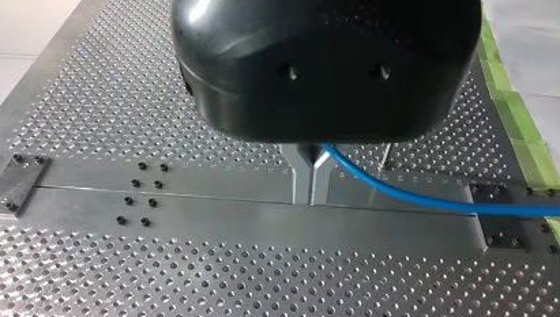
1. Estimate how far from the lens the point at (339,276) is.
Somewhere near 0.469 m.
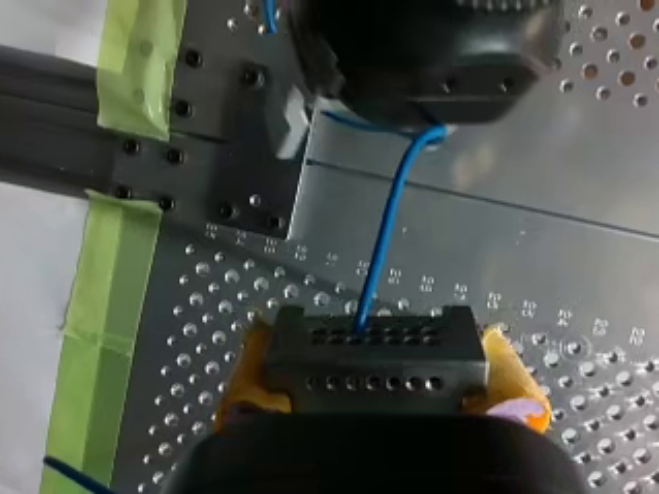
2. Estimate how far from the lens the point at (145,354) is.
Somewhere near 0.409 m.
